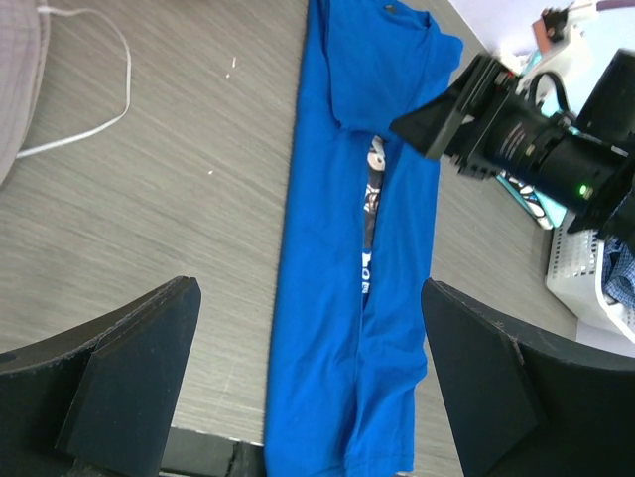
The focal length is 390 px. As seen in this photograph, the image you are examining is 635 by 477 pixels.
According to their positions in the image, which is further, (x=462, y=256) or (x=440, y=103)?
(x=462, y=256)

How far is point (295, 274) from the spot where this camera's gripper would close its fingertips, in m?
0.254

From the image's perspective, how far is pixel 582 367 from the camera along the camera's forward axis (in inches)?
2.51

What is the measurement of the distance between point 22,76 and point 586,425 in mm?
351

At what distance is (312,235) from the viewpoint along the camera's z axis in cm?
41.9

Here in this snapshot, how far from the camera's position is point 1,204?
0.270m

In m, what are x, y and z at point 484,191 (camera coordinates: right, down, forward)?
(0.277, -0.082, 0.646)

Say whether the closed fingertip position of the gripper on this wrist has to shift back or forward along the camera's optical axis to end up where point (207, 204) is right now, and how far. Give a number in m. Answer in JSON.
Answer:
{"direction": "forward", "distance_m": 0.210}

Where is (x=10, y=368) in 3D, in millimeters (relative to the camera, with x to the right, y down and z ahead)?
(-51, 21, 64)

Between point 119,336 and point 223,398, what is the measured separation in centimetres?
29.4

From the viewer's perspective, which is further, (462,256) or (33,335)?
(462,256)

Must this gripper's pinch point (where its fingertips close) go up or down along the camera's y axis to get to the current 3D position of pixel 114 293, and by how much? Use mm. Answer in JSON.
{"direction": "down", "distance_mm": 24}

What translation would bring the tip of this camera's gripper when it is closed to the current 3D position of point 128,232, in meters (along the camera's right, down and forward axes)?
(-0.152, -0.025, 0.168)

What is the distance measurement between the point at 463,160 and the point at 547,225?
0.475 m

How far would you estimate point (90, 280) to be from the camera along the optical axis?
0.299m

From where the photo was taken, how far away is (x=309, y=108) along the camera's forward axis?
431 millimetres

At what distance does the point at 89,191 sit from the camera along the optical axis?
11.93 inches

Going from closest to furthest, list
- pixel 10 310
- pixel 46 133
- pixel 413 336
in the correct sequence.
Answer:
pixel 10 310 → pixel 46 133 → pixel 413 336

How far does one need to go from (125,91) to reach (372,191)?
288 mm

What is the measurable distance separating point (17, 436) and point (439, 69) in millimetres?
623

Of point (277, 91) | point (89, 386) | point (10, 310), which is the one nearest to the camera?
point (89, 386)

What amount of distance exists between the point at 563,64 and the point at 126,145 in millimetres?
375

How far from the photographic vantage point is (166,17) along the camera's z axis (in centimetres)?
35.1

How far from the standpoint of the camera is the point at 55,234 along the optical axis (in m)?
0.287

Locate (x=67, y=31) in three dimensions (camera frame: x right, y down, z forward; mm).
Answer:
(-197, -165, 303)

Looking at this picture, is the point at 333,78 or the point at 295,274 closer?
the point at 295,274

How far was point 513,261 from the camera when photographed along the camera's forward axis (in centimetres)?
68.2
